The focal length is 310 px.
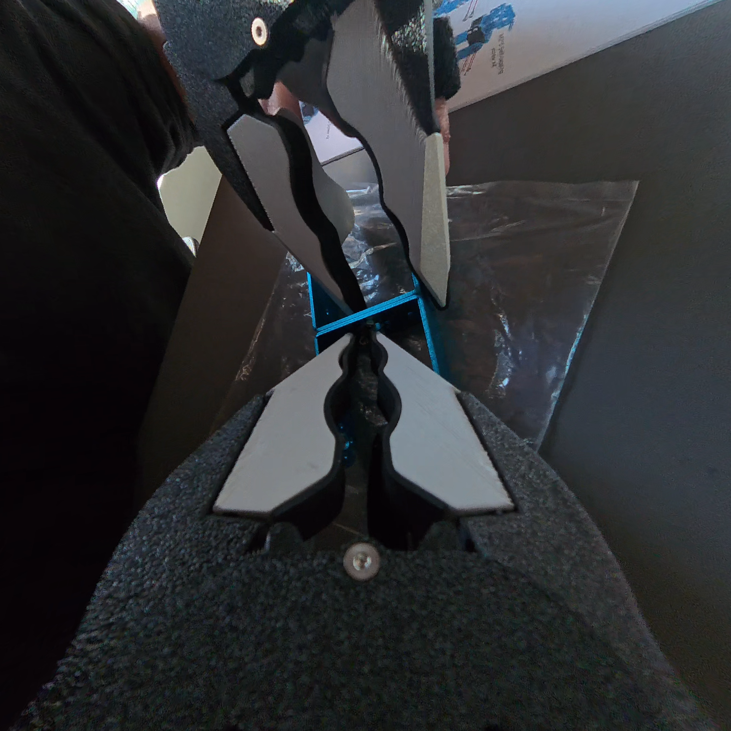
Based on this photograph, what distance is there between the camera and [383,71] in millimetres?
96

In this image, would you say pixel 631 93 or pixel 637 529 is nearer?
pixel 637 529

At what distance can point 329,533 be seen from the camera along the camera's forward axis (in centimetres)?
15.2

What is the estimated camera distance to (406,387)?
98 mm

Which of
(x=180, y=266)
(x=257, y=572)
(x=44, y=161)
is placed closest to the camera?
(x=257, y=572)

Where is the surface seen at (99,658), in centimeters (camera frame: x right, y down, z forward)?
(-3.8, 4.2, 4.4)

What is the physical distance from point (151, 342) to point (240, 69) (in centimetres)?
22.3

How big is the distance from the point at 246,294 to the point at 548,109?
20.2cm

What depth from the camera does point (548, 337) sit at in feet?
0.41

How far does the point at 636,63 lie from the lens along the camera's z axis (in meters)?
0.13

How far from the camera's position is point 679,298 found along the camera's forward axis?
10.8 centimetres

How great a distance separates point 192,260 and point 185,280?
33mm

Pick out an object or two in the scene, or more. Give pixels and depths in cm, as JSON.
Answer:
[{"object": "printed white sheet", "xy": [573, 39], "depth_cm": 14.5}]

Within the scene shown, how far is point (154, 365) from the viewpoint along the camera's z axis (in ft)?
0.86

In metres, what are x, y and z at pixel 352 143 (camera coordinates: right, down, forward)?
(-0.008, -0.146, 0.202)

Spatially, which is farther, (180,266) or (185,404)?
(180,266)

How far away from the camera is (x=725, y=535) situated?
0.09 m

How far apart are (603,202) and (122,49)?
14.76 inches
